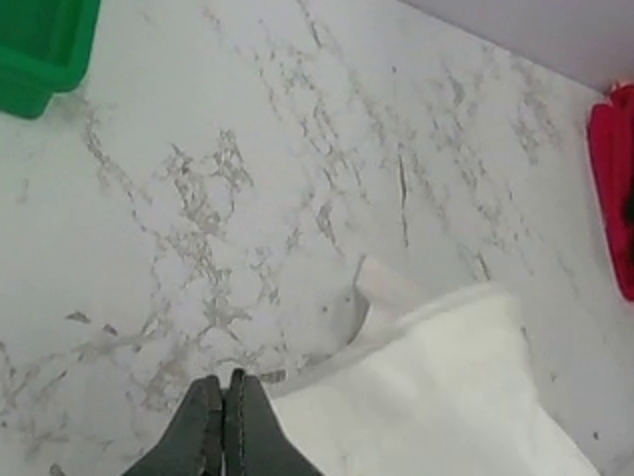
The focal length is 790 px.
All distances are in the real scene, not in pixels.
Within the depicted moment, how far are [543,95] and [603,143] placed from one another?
2.91 inches

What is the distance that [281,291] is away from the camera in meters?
0.53

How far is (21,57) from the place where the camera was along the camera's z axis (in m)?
0.44

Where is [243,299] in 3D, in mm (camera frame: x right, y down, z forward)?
(-49, 40, 511)

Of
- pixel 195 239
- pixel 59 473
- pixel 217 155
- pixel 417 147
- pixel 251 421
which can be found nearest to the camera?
pixel 251 421

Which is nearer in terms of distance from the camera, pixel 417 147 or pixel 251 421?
pixel 251 421

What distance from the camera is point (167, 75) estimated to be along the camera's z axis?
1.859ft

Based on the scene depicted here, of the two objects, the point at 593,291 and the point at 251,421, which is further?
the point at 593,291

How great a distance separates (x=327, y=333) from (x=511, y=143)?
310 mm

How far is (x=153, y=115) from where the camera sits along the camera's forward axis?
54.3 cm

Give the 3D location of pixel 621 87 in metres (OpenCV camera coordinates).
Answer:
(0.301, -0.149, 0.828)

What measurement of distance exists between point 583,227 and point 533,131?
0.10 m

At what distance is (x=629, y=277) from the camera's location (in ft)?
2.37

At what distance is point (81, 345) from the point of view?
1.434 feet

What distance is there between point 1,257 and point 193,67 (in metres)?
0.22

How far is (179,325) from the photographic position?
477 mm

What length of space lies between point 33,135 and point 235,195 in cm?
14.1

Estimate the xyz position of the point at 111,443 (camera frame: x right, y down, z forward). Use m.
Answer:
(-0.115, 0.114, 0.420)

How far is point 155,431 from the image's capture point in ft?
1.43

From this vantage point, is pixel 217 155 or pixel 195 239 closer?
pixel 195 239

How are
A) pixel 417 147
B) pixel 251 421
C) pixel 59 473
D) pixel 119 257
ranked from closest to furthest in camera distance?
pixel 251 421
pixel 59 473
pixel 119 257
pixel 417 147

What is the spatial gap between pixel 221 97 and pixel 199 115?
0.093ft

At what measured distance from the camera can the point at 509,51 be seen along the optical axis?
81.6cm
